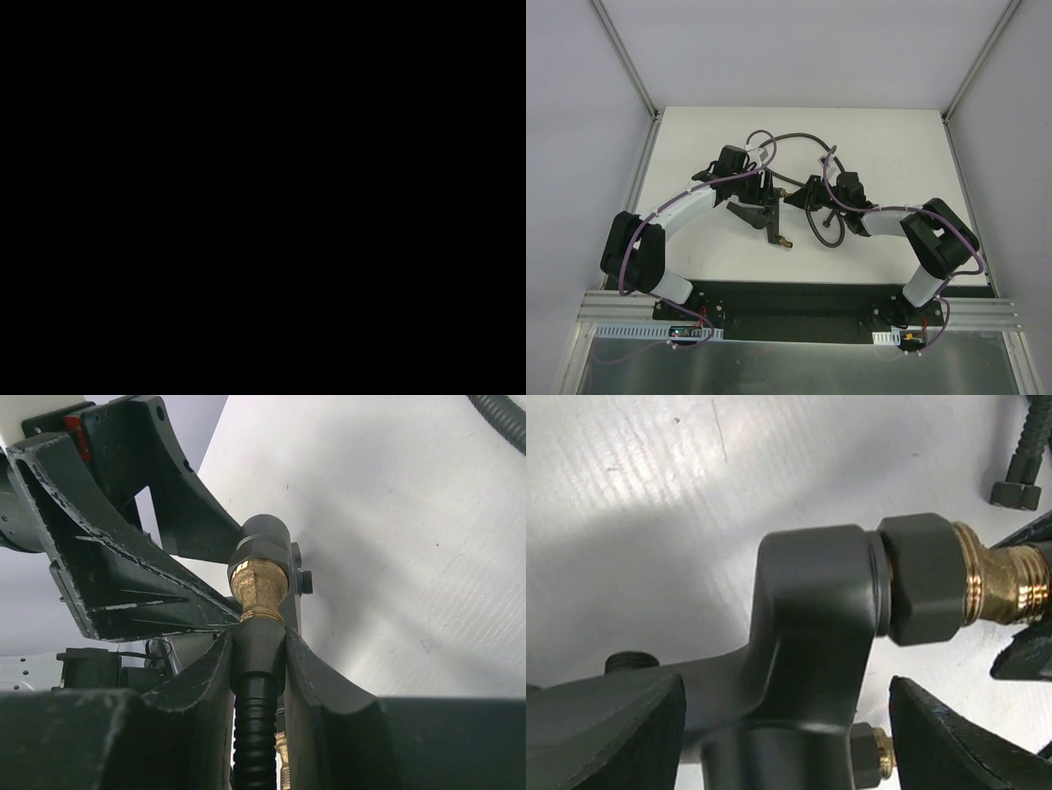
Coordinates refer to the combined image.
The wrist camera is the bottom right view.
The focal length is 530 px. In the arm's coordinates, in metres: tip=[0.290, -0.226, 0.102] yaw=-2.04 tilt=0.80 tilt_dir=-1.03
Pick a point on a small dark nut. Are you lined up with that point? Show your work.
Small dark nut: at (1016, 494)
Going straight down, the gripper lands at: (787, 689)
Offset right in the picture ≈ 0.170 m
Offset up in the picture ≈ 0.056 m
Picture right, in the arm's axes = (cos(yaw), sin(yaw)) = (cos(-2.04), sin(-2.04)) = (-0.452, -0.892)
Picture up, in the arm's axes = (-sin(yaw), cos(yaw)) = (0.892, -0.452)
Move = offset right × picture right + offset up × picture up = 0.170 × (-0.452, -0.892) + 0.056 × (0.892, -0.452) = (-0.027, -0.177) m
Target = tip + move = (0.290, -0.226) + (-0.027, -0.177) = (0.263, -0.403) m
Distance to move = √((-0.027)² + (-0.177)²) = 0.179 m
Lined up (within 0.02 m)? 0.179 ≥ 0.02, so no
